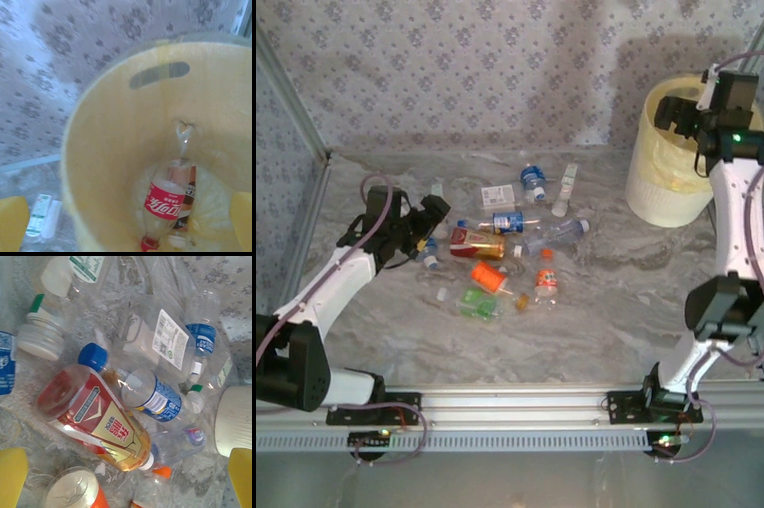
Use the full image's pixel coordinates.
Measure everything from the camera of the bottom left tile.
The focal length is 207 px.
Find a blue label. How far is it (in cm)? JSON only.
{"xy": [164, 406], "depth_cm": 29.0}
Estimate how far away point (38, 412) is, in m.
0.194
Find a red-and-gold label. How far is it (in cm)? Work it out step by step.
Position in the image: (95, 418)
Edges: (92, 451), (124, 408)
Apparent size = √((124 - 92)² + (451 - 408)²) = 54 px
True size ≈ 5.5 cm
Distance = focal length × true size / apparent size = 207 × 5.5 / 54 = 21.1 cm
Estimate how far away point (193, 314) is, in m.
0.391
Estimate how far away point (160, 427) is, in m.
0.389
